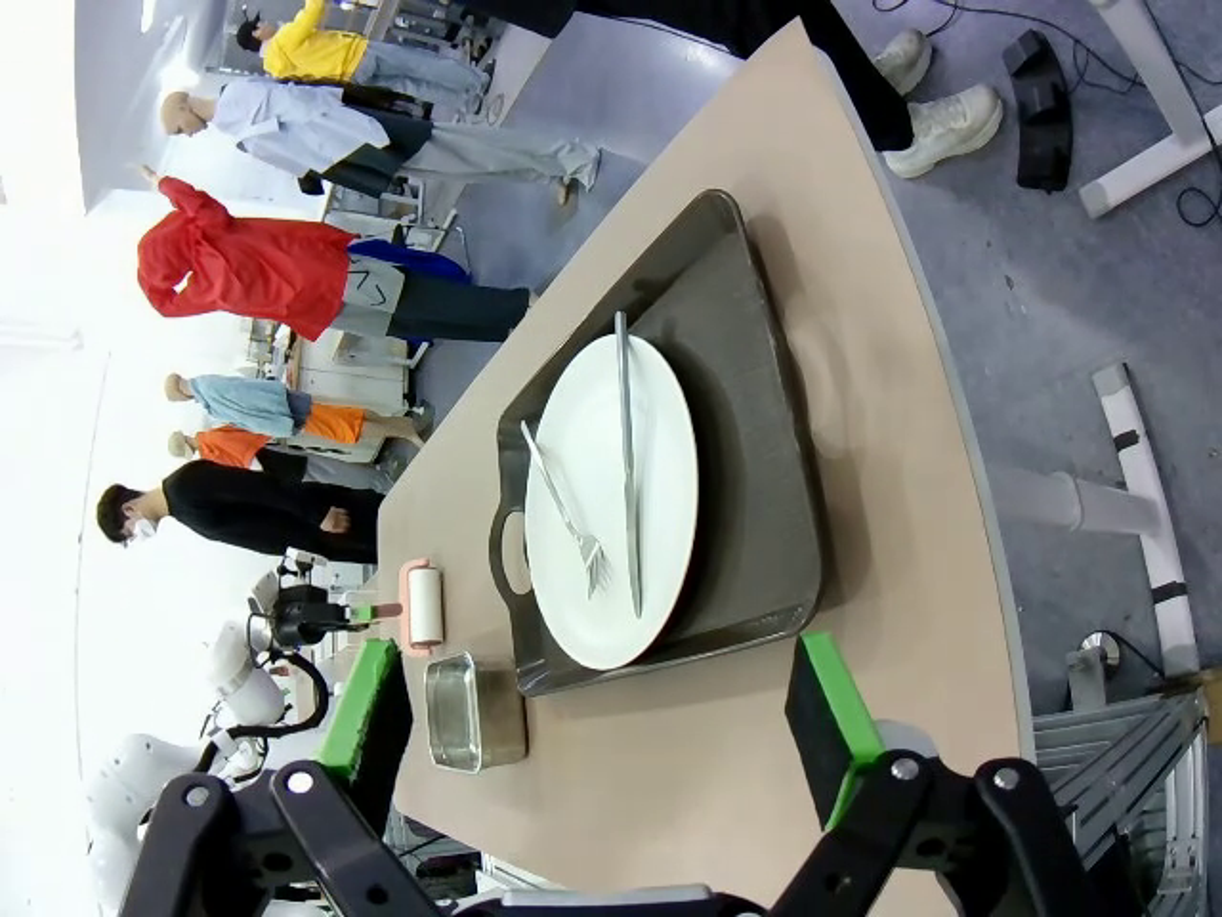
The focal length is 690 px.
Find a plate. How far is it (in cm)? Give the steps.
Location: (600, 631)
Opposite edges: (611, 337), (611, 667)
Apparent span = 667 - 337 = 330 px
Real span ≈ 25.1 cm
Distance = focal length × real span / apparent span = 690 × 25.1 / 330 = 52.5 cm
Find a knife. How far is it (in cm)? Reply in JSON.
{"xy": [621, 319], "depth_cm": 51.1}
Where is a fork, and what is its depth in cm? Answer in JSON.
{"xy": [592, 553], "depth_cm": 54.7}
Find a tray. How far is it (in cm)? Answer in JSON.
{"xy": [694, 297], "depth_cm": 47.2}
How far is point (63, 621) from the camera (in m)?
2.753
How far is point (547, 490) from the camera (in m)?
0.615
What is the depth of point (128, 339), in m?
3.271
